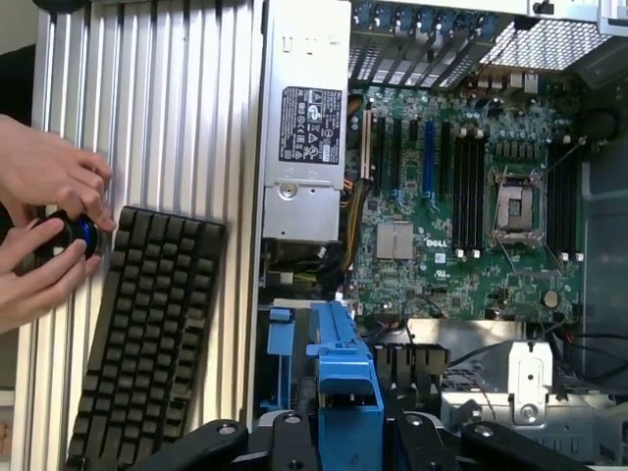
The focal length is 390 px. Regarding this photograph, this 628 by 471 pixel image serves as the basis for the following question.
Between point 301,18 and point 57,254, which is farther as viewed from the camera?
point 57,254

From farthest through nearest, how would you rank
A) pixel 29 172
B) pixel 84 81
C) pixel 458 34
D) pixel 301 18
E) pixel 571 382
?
pixel 84 81 → pixel 571 382 → pixel 29 172 → pixel 458 34 → pixel 301 18

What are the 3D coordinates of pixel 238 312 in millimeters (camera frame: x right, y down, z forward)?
(-91, 89, 474)

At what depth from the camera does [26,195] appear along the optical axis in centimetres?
40.7

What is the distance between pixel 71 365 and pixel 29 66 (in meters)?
0.585

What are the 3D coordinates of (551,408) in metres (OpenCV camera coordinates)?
(0.246, 0.174, 0.393)

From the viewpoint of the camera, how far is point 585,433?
0.392 m

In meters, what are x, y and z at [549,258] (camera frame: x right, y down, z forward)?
(0.300, 0.024, 0.487)

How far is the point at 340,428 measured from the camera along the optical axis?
0.340 ft

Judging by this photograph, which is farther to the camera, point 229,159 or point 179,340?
point 229,159

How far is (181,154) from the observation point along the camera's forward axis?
48.5cm

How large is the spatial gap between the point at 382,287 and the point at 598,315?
0.868 ft

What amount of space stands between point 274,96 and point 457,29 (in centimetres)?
19.7

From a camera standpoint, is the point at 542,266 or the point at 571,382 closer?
the point at 571,382

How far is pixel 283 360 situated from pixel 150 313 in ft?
0.594

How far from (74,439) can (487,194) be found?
0.571m

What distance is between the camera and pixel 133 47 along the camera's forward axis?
1.606ft

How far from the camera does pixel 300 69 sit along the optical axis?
0.326m

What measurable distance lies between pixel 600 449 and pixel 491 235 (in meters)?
0.247

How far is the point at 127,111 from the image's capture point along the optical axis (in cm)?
48.3

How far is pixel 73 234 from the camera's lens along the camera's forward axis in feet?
1.384

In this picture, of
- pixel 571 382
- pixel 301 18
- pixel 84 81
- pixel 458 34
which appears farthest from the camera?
pixel 84 81

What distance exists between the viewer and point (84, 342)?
0.467 meters
